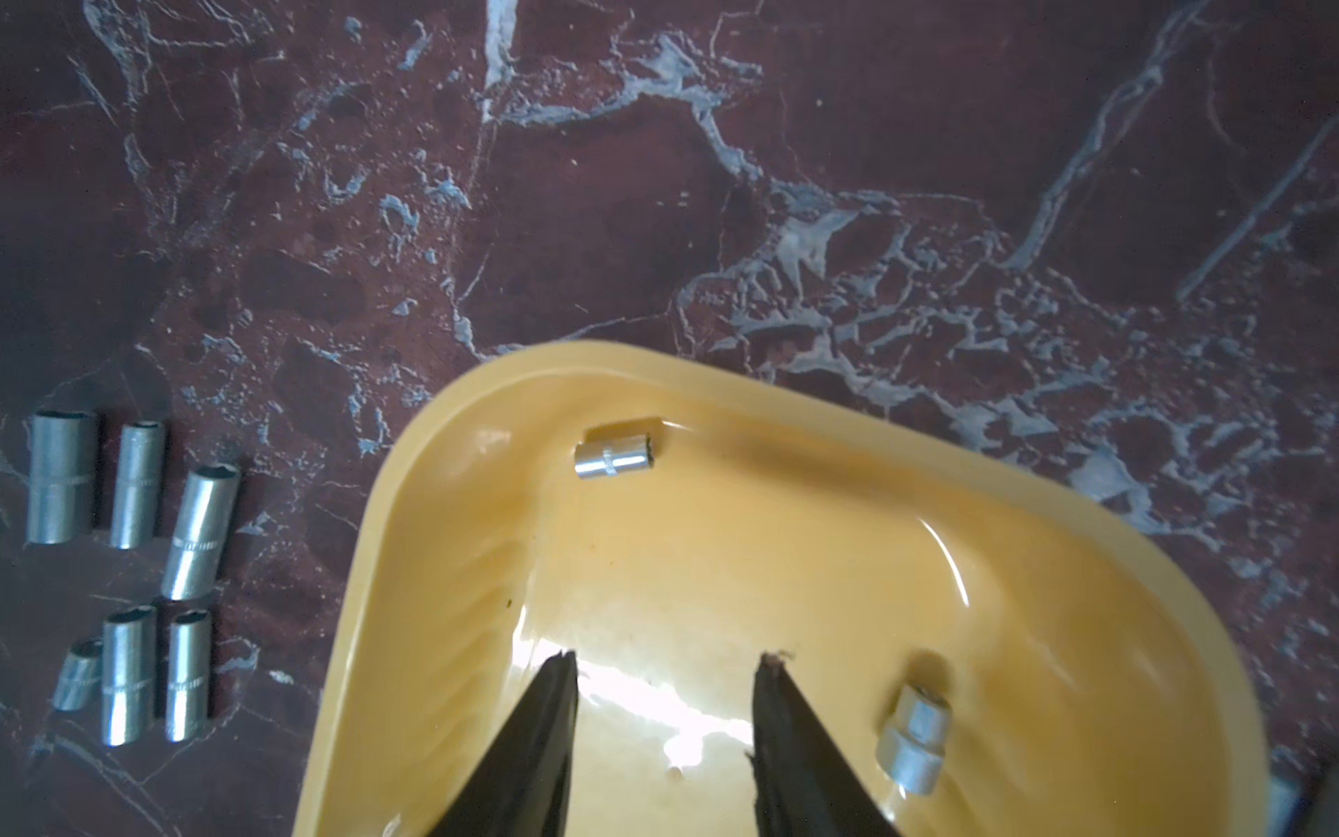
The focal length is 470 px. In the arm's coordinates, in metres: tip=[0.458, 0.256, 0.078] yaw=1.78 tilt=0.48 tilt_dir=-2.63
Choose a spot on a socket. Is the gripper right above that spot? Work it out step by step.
Socket: at (913, 739)
Spot straight below the gripper: (688, 580)
Error right in the picture: about 0.065 m
Error up in the picture: about -0.034 m
Picture right, in the arm's axes = (cos(yaw), sin(yaw)) = (cos(1.78), sin(1.78)) = (-0.208, 0.978)
Picture up, in the arm's axes = (-sin(yaw), cos(yaw)) = (-0.978, -0.208)
Move = error right * picture right + error up * picture up = 0.065 * (-0.208, 0.978) + (-0.034) * (-0.978, -0.208) = (0.020, 0.071) m
New position = tip + move = (0.458, 0.256) + (0.020, 0.071) = (0.478, 0.327) m
Distance to move = sqrt(0.020^2 + 0.071^2) = 0.074 m
Lined up (within 0.02 m)? 0.074 >= 0.02, so no
